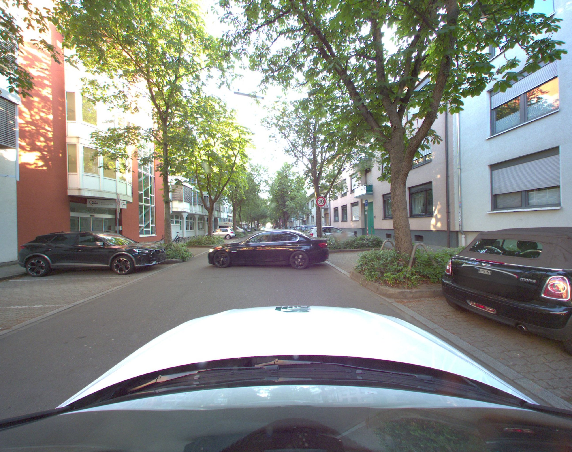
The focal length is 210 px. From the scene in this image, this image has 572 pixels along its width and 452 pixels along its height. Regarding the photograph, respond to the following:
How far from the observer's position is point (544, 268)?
8.28 ft

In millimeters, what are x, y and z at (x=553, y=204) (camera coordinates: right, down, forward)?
(8489, -642, 6890)

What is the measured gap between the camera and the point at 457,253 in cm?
362

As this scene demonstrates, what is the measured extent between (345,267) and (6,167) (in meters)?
14.3

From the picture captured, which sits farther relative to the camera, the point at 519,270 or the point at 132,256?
the point at 132,256

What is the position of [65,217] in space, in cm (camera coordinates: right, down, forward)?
(-1219, -39, 1162)

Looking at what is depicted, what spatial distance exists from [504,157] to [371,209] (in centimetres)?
1144

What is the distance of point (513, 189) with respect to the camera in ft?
26.3

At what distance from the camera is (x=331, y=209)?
30.8 m

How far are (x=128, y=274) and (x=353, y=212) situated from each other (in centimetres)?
2036

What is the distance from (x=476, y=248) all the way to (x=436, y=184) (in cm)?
974

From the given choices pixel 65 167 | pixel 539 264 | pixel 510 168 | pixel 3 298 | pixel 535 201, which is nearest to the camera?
pixel 539 264

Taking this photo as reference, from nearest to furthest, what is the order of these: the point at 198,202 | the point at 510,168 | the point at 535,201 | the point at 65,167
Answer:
the point at 535,201
the point at 510,168
the point at 65,167
the point at 198,202

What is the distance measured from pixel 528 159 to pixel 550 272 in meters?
7.92

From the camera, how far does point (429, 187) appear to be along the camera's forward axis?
1221cm

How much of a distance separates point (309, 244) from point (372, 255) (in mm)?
2511

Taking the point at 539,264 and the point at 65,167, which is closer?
the point at 539,264

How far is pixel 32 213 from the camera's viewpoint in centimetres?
1000

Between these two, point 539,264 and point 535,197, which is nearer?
point 539,264

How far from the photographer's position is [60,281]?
6.55 meters

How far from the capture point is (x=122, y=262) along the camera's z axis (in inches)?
301

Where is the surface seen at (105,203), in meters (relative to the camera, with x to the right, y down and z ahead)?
(-11.67, -1.35, 13.52)

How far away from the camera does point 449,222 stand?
34.7ft
